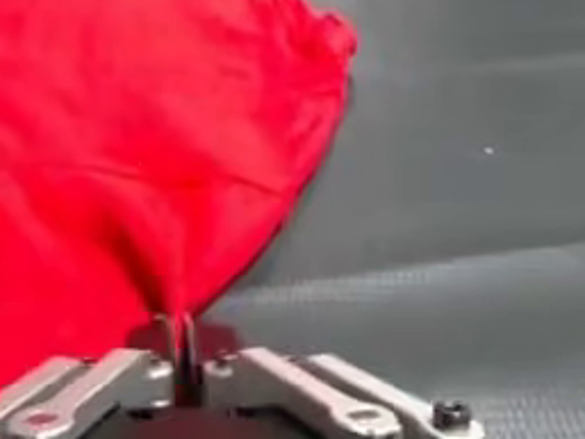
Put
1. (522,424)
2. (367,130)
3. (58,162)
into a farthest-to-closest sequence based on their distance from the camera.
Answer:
(367,130) → (58,162) → (522,424)

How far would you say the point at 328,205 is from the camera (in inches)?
10.53

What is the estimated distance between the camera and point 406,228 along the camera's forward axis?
10.38 inches

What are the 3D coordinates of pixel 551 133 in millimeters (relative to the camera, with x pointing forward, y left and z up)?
(309, -97, 34)

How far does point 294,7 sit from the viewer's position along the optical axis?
0.340 meters

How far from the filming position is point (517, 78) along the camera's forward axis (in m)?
0.333

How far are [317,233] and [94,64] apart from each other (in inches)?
4.53

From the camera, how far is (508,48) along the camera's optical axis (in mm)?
348

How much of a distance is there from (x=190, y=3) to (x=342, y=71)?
3.03 inches

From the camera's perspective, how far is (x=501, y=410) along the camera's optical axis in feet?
0.717

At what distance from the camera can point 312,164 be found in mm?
277

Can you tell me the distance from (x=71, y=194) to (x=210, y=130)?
2.42 inches

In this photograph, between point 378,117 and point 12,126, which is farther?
point 378,117

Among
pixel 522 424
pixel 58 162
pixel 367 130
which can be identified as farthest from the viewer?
pixel 367 130

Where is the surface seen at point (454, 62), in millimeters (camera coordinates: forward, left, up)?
(337, -68, 68)

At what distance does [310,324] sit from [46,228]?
0.089 m

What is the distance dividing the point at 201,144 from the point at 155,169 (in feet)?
0.066

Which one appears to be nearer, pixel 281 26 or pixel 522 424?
pixel 522 424

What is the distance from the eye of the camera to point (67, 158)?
255 mm

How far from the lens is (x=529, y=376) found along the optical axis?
22.8 centimetres

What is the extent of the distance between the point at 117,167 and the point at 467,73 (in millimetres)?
158

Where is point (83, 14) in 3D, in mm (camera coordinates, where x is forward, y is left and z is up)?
(314, 91, 90)

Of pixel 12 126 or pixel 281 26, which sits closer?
pixel 12 126
